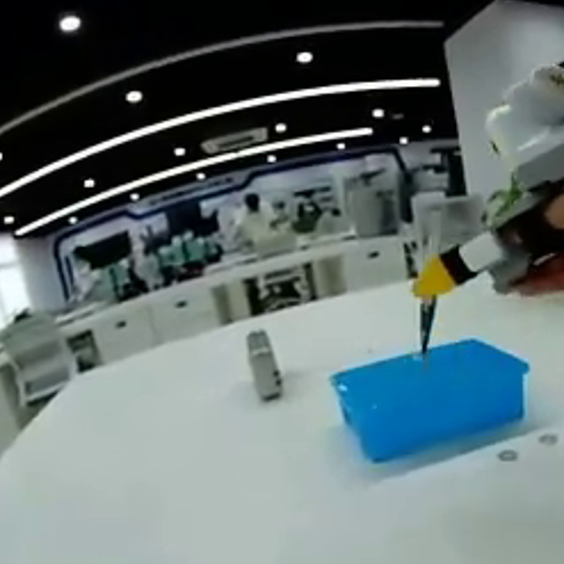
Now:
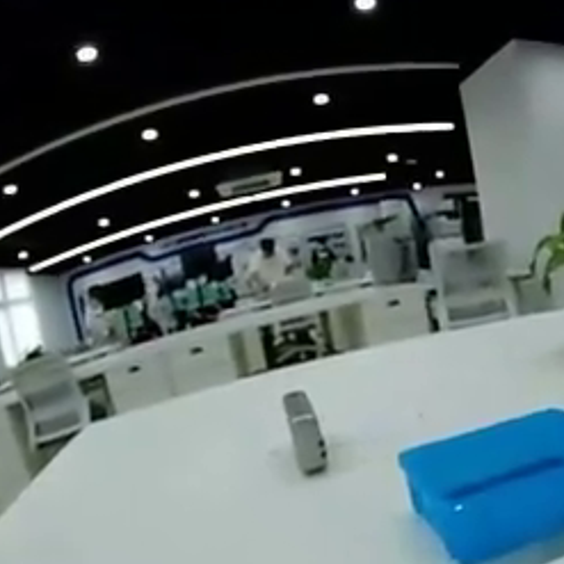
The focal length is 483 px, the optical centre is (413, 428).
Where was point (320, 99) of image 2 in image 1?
[304, 57]
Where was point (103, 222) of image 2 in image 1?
[89, 183]
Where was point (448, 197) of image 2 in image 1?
[436, 151]
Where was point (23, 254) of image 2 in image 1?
[9, 219]
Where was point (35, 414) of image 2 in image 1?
[25, 373]
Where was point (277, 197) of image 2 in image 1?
[263, 153]
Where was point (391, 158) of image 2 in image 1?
[377, 114]
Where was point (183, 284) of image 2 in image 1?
[169, 241]
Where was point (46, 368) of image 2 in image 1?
[35, 329]
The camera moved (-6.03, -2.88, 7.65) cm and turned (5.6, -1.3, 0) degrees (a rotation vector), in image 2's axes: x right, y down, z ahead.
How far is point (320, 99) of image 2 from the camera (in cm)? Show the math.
Match in image 1: (304, 57)
Lens distortion: too large to triangulate
Depth ≈ 357.2 cm
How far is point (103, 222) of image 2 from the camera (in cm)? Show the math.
Match in image 1: (89, 183)
Lens distortion: too large to triangulate
Depth ≈ 470.3 cm
